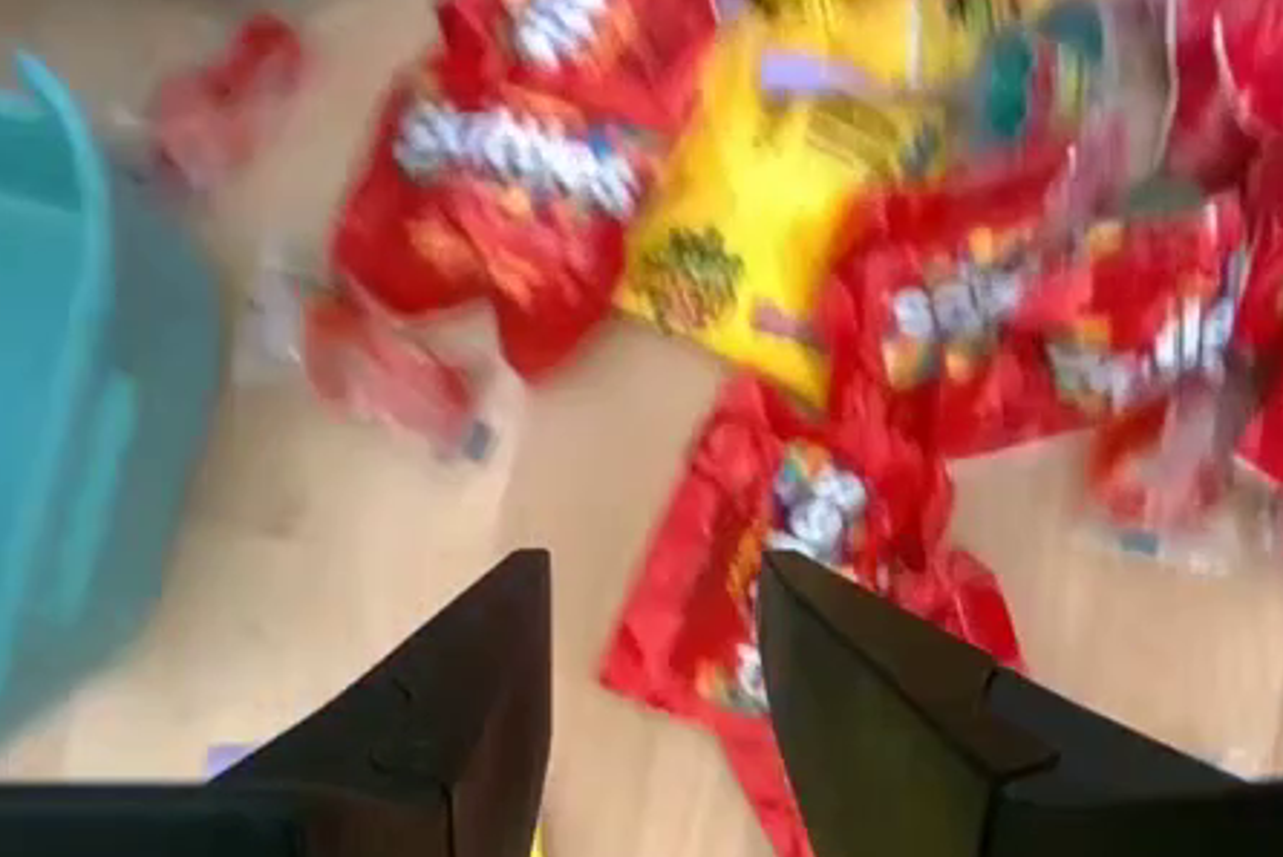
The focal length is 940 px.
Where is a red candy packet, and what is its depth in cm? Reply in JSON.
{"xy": [503, 183], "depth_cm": 20.2}
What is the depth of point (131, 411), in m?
0.176
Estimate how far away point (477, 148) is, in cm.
20.5
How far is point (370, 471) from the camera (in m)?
0.226
